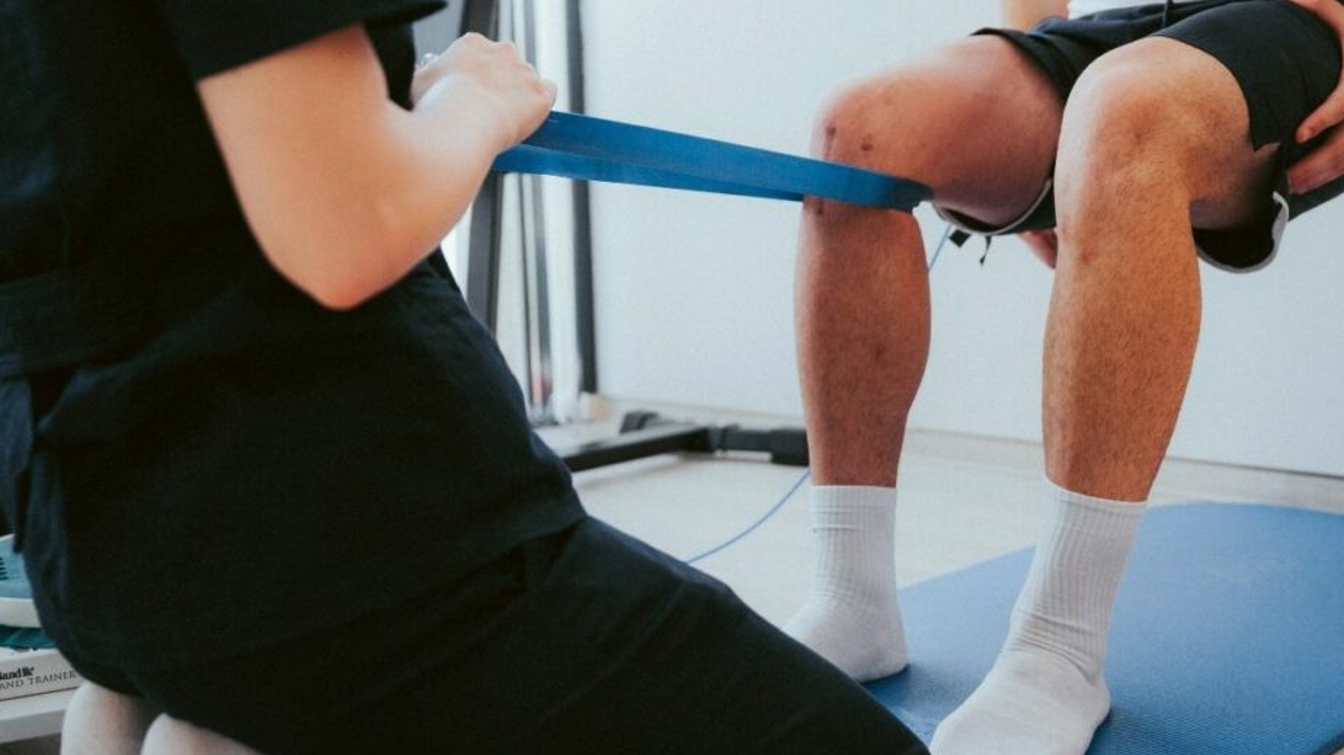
Query: How far away from the viewer does the white ankle sock seen at (1045,659) sit? Roughly is fine.
Result: 4 feet.
Query: Camera distance of the black athletic shorts?
A. 4 feet B. 7 feet
Result: A
